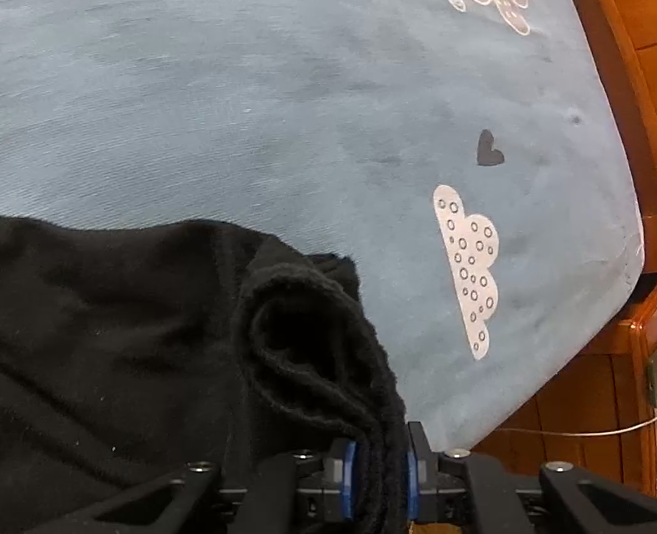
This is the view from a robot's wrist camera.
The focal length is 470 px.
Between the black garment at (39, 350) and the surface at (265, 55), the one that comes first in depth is the black garment at (39, 350).
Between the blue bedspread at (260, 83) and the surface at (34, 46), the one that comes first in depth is the surface at (34, 46).
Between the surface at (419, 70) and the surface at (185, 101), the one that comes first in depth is the surface at (185, 101).
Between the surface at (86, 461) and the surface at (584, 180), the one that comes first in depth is the surface at (86, 461).
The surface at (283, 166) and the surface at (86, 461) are 175 millimetres apart.
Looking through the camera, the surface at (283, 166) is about 253 millimetres away.
